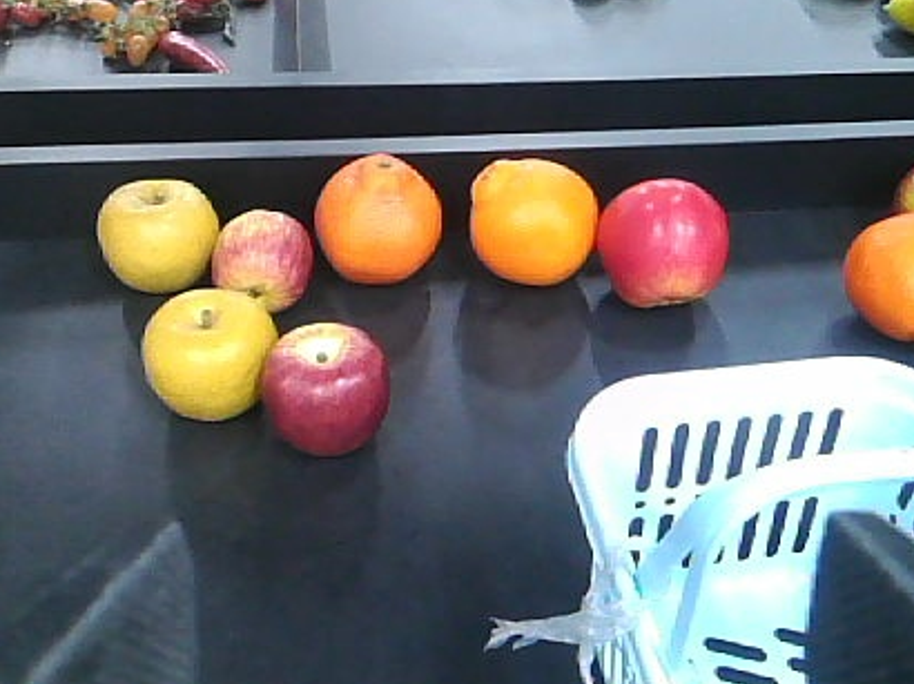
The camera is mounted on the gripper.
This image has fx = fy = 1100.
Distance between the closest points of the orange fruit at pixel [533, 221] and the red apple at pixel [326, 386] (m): 0.145
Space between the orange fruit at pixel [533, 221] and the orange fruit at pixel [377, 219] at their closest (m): 0.022
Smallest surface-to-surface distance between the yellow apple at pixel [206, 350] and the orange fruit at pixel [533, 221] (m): 0.166
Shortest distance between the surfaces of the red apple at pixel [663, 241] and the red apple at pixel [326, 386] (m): 0.193
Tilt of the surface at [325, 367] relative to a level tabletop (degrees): 11
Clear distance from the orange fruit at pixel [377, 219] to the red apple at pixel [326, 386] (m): 0.109
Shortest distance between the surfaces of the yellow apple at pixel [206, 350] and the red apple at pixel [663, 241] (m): 0.234
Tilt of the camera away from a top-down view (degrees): 48
